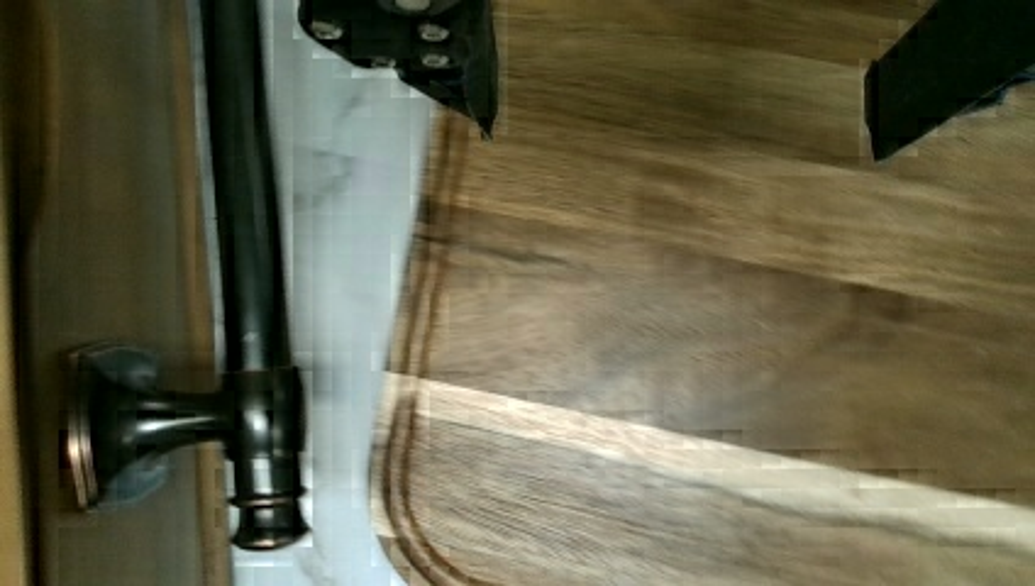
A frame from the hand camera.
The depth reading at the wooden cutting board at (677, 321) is 11.9 inches.
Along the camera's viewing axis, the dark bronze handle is 9.0 inches out.
